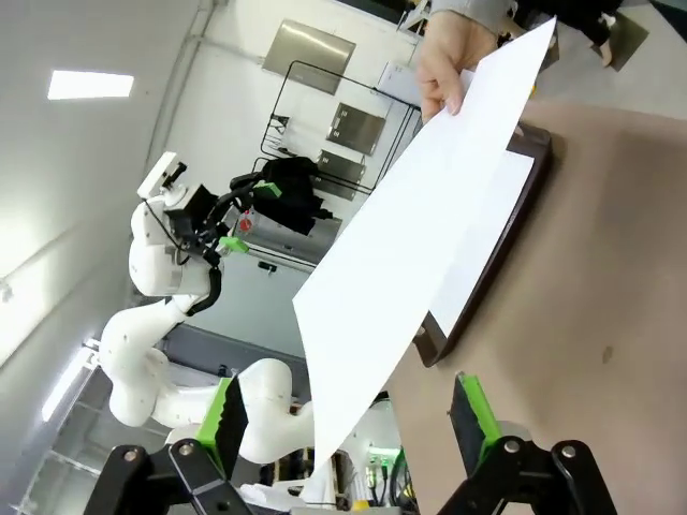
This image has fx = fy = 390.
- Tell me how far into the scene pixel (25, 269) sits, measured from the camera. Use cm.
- 187.3 cm
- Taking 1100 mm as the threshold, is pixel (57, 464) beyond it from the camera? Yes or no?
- yes
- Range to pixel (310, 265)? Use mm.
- 4615 mm
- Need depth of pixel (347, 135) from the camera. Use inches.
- 156.4 in
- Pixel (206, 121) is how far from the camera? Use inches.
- 150.0 in
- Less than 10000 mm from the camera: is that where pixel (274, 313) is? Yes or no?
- yes
